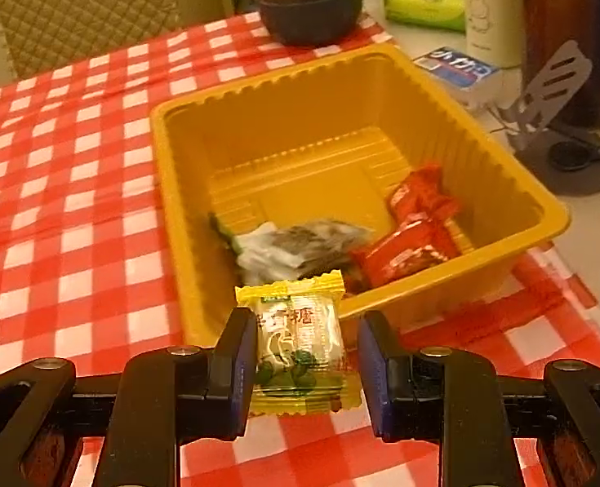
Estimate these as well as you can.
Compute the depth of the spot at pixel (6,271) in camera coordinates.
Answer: 0.464 meters
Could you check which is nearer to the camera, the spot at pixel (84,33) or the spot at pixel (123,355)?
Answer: the spot at pixel (123,355)
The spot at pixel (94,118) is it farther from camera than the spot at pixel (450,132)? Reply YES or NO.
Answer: YES
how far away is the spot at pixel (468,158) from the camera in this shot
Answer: 0.395 meters
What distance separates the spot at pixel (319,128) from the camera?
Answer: 0.516 meters
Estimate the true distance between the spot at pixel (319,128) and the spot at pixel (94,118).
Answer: 0.270 meters
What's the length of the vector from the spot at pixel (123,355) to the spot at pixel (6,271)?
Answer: 0.158 meters
